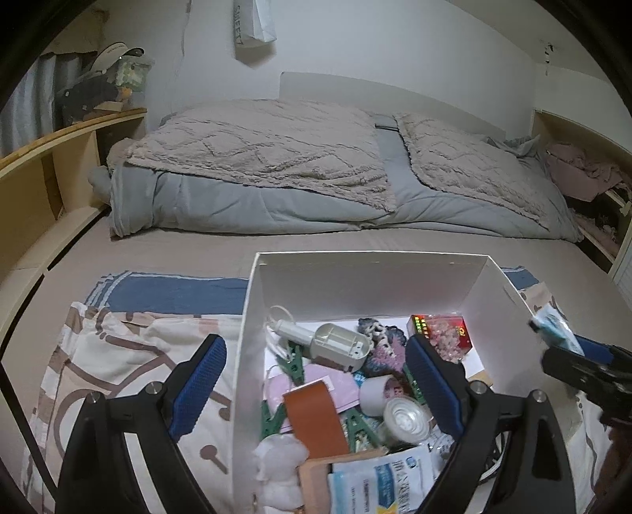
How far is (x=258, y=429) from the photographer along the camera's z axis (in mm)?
184

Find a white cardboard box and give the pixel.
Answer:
(370, 276)

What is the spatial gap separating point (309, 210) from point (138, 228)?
0.419 meters

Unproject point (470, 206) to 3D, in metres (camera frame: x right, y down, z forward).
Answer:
(0.477, -0.197, 0.612)

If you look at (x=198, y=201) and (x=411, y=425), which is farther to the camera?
(x=198, y=201)

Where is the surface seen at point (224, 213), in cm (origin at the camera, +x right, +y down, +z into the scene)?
(-19.7, -12.6, 49.8)

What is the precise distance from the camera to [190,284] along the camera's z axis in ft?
1.172

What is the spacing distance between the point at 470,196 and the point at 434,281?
0.523 m

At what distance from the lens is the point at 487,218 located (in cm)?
61.6

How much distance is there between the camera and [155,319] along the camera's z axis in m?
0.266

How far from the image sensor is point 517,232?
62.9cm

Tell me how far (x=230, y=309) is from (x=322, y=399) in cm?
17.8

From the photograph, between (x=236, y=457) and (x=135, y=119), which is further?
(x=135, y=119)

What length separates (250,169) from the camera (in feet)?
1.685

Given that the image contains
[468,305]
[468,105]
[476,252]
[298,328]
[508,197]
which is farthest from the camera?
[468,105]

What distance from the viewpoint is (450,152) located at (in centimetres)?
61.9

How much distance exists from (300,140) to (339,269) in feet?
1.495

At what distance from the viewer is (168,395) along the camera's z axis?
6.4 cm

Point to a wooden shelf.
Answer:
[47, 158]
